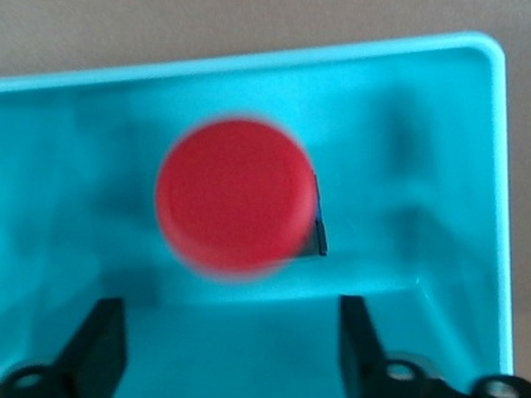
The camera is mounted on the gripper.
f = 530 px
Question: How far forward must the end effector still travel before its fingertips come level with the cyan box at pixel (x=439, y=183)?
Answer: Roughly 1.4 cm ahead of the tips.

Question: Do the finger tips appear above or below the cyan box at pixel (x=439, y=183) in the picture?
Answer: The finger tips appear below the cyan box at pixel (x=439, y=183) in the picture.

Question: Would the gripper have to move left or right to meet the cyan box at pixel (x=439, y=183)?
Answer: Right, as far as I can tell.

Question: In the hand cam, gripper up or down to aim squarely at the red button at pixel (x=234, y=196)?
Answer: Nudge it up.

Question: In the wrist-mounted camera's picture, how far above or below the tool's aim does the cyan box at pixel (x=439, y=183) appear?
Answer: Estimate: 4.0 cm up.

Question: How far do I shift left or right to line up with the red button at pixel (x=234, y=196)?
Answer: From here, 0.5 cm to the right.

